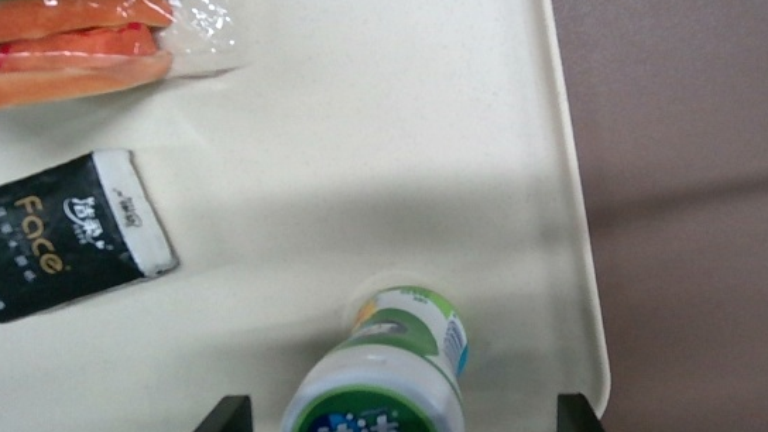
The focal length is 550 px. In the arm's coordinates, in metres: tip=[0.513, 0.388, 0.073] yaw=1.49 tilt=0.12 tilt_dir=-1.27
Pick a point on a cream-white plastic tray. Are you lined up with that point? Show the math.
Cream-white plastic tray: pixel (386, 144)
Where the gripper would land: (409, 402)
Offset right in the picture: about -0.023 m
Offset up in the picture: about 0.069 m
Picture right, in the arm's axes = (cos(yaw), sin(yaw)) = (cos(1.49), sin(1.49)) = (0.081, 0.997)
Picture up, in the arm's axes = (-sin(yaw), cos(yaw)) = (-0.997, 0.081)
Move = offset right * picture right + offset up * picture up = -0.023 * (0.081, 0.997) + 0.069 * (-0.997, 0.081) = (-0.071, -0.017) m
Target = tip + move = (0.513, 0.388) + (-0.071, -0.017) = (0.442, 0.371) m
Length of the move = sqrt((-0.071)^2 + (-0.017)^2) = 0.073 m
Lined up (within 0.02 m)? 0.073 >= 0.02, so no
